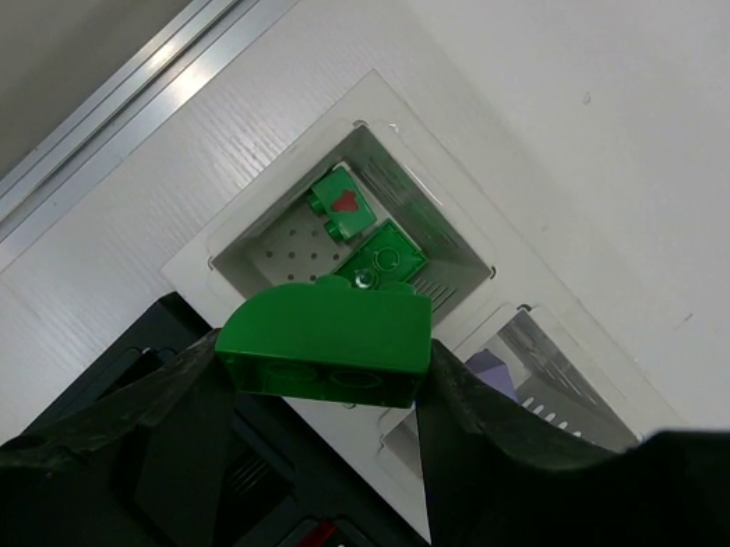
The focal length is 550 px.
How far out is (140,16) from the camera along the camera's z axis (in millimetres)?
322

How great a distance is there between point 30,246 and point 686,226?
40.0 centimetres

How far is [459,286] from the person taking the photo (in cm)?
22.0

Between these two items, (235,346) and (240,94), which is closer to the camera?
(235,346)

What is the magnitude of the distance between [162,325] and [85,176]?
18.5 cm

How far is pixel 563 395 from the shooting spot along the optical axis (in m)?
0.28

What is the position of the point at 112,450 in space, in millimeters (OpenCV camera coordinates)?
(-32, 22, 68)

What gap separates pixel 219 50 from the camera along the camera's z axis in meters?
0.33

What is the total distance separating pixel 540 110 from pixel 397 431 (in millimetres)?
221

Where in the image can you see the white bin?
(267,230)

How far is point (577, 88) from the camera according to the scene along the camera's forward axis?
1.104 feet

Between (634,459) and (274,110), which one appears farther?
(274,110)

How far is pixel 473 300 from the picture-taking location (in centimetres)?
20.6

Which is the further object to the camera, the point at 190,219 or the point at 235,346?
the point at 190,219

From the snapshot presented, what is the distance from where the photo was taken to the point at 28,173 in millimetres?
332

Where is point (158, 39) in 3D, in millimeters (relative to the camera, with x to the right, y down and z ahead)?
(-128, -145, 336)

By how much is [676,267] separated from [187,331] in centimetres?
30.5

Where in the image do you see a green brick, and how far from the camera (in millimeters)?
[324, 338], 125 millimeters

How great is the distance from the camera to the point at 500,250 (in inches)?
8.09
